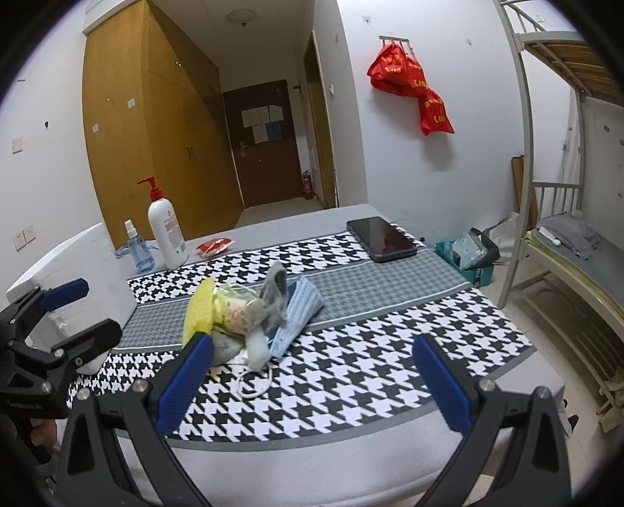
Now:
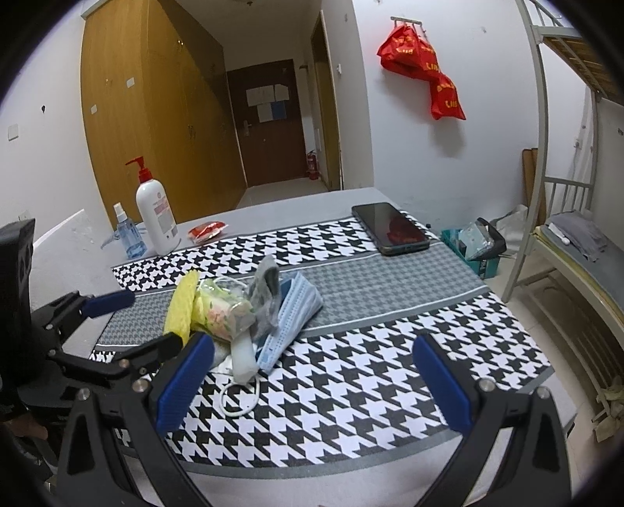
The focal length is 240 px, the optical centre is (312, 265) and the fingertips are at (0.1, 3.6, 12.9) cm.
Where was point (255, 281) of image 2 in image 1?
[265, 283]
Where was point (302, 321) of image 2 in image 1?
[306, 317]
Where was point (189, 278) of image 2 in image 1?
[206, 283]
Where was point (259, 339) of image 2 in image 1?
[271, 331]
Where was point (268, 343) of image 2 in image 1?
[278, 334]
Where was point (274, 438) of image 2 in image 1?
[286, 414]
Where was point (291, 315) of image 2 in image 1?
[297, 311]
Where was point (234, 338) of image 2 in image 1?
[249, 331]
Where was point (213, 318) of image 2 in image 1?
[231, 314]
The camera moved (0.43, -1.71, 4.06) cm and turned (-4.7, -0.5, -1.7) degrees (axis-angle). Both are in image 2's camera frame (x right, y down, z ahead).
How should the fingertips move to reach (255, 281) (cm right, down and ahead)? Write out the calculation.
In image 1: (265, 283)
Lens distortion: small
Without the rotation = (265, 283) rotated by (4.7, 0.5, 1.7) degrees = (267, 262)
Shift in y = 262 − 281 = -19 px
Pixels from centre = 262 − 265 = -3 px
Depth = (focal length × move down − pixels from centre × move ahead) / shift = (240 × (-1.71) − (-3) × 4.06) / (-19) = (-410.4 − (-12.18)) / (-19) = -398.22 / (-19) = 21.0 cm
Right of the camera = (x − centre x) × depth / focal length = (255 − 312) × 21.0 / 240 = -5.0 cm
Down from the camera = (y − centre y) × depth / focal length = (281 − 265) × 21.0 / 240 = 1.4 cm
Offset = (right, down, depth) − fingertips = (-5.0, 1.4, 21.0) − (0.1, 3.6, 12.9) = (-5.1, -2.2, 8.1) cm
Would the fingertips close on that exact spot? no
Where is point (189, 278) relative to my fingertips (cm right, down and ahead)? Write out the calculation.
In image 1: (206, 283)
Lens distortion: too large to triangulate
Estimated depth ≈ 22.4 cm
Right of the camera ≈ -12.7 cm
Down from the camera ≈ 1.3 cm
Offset = (right, down, depth) − fingertips = (-12.7, 1.3, 22.4) − (0.1, 3.6, 12.9) = (-12.8, -2.3, 9.5) cm
Would the fingertips close on that exact spot? no
